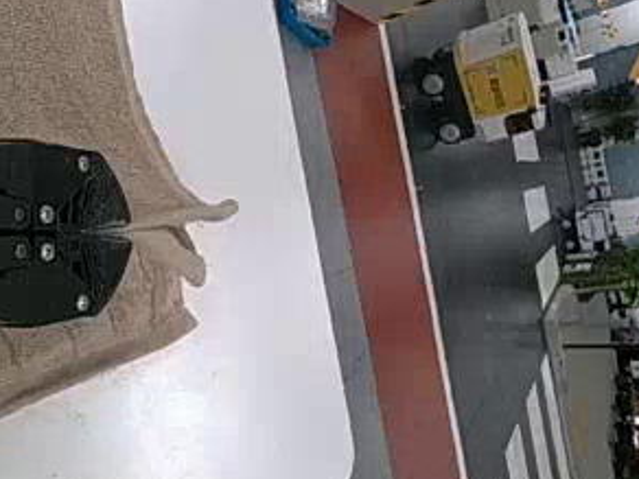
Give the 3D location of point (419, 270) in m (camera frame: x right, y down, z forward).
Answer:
(0.598, 0.184, 2.938)

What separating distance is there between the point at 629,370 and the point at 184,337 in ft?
45.420

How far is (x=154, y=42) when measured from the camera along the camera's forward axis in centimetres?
32.4

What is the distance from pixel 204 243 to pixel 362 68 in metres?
2.499

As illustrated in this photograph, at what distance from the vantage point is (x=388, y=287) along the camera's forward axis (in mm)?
2557

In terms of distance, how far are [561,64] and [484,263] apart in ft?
18.212

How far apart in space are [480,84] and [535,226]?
156.13 inches

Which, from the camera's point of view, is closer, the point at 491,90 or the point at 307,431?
the point at 307,431

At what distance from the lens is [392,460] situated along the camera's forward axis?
234.3 centimetres

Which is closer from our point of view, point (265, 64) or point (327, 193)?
point (265, 64)

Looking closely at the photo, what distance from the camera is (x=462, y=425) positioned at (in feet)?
10.478

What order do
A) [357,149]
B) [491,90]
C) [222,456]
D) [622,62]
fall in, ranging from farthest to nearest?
[622,62] > [491,90] > [357,149] > [222,456]

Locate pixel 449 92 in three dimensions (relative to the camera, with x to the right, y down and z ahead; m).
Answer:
(0.893, -1.016, 3.319)

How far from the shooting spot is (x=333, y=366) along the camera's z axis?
456mm

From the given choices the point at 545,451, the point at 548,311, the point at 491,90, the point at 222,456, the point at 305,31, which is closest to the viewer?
the point at 222,456

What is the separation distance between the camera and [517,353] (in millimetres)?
4650

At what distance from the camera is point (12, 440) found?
21.7 centimetres

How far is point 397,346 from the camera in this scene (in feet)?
8.348

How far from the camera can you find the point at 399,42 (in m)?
3.184

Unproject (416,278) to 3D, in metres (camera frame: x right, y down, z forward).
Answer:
(0.576, 0.234, 2.895)

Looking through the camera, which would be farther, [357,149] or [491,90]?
[491,90]

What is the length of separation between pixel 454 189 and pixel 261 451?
361.3 cm

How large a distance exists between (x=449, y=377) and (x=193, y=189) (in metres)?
3.082
